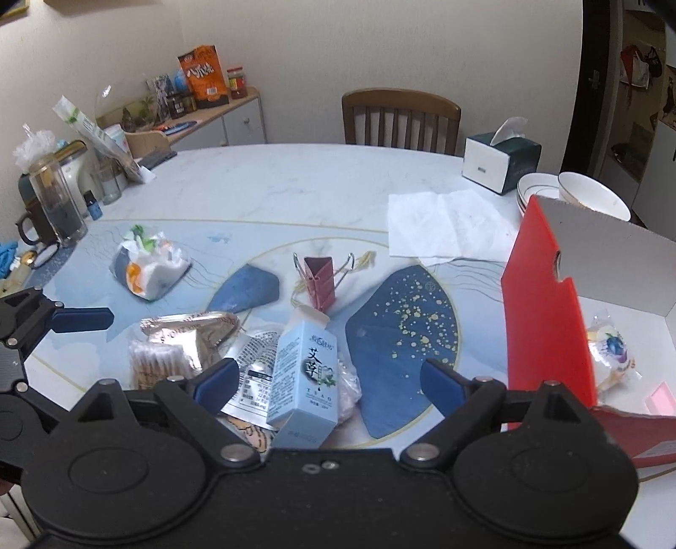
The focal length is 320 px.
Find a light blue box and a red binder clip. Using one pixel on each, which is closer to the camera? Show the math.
Light blue box: pixel (303, 391), depth ≈ 17.2 cm
Red binder clip: pixel (317, 273), depth ≈ 26.0 cm
Compare the depths: 17.2 < 26.0
Closer: light blue box
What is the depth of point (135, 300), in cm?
32.1
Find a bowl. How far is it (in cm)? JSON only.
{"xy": [578, 189], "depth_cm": 31.3}
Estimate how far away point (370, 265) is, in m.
0.34
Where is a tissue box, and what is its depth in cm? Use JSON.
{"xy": [498, 166], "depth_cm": 41.7}
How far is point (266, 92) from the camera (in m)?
1.11
